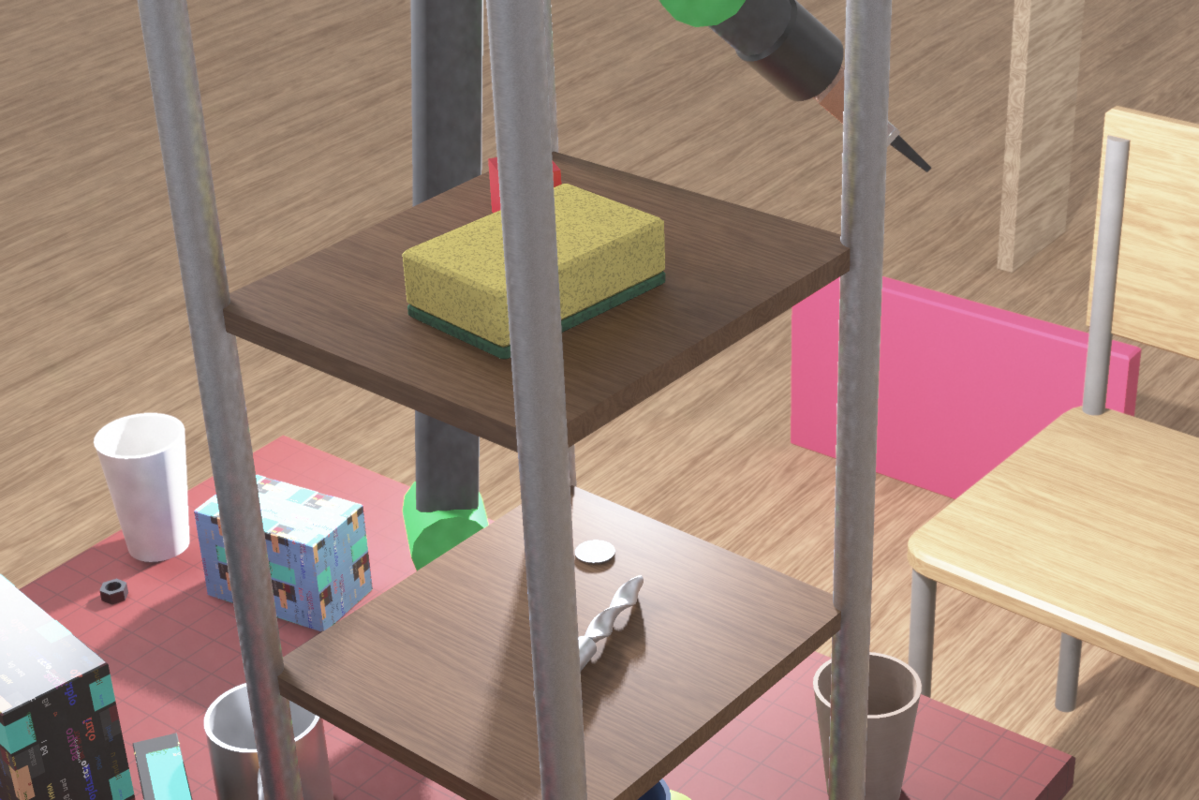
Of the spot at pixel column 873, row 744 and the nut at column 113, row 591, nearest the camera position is the spot at pixel column 873, row 744.
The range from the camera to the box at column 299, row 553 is 150 centimeters.
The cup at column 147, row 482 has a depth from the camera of 158 centimeters.
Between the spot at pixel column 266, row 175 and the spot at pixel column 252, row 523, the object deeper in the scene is the spot at pixel column 266, row 175.
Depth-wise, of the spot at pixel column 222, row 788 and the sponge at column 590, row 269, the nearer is the sponge at column 590, row 269.
